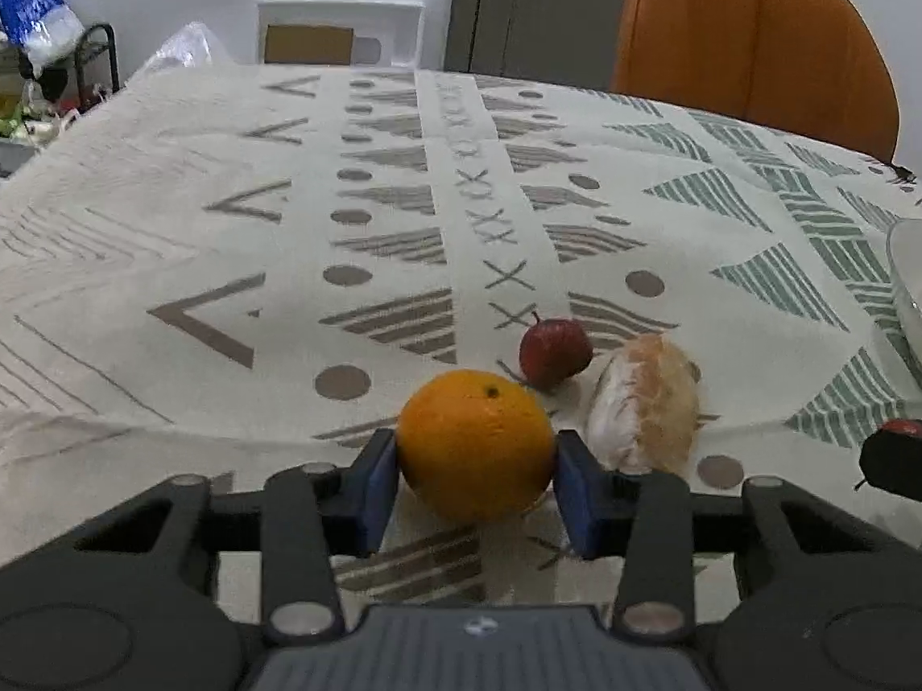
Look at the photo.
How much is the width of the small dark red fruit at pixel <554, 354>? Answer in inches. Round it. 1in or so.
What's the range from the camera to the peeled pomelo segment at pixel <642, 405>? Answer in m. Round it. Around 0.18m.
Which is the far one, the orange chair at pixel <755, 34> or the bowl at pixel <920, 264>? Looks like the orange chair.
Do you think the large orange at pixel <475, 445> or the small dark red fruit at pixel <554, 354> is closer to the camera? The nearer one is the large orange.
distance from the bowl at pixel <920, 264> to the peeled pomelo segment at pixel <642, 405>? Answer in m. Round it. About 0.24m.
